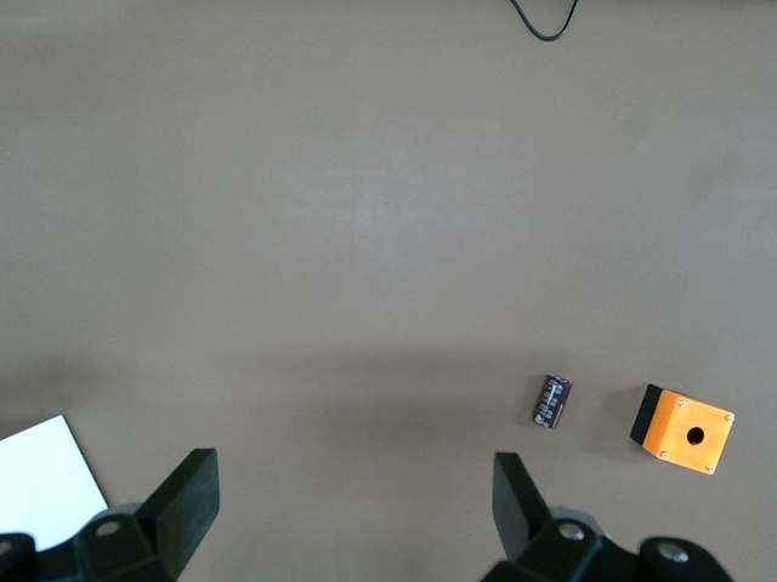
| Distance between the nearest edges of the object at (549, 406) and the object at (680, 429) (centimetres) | 10.4 cm |
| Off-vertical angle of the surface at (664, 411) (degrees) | 0° |
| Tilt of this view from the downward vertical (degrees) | 4° |
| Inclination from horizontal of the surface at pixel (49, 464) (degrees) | 89° |
